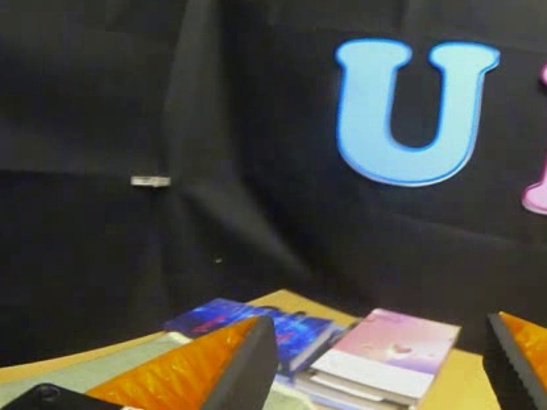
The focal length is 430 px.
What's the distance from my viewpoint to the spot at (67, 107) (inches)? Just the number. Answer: 38.3
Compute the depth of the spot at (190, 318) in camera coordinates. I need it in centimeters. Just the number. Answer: 76.5
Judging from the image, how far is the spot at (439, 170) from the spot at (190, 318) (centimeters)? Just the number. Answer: 56.5
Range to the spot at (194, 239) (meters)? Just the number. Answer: 1.186
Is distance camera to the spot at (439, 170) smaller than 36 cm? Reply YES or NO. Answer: NO
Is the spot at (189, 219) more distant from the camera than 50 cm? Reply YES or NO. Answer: YES
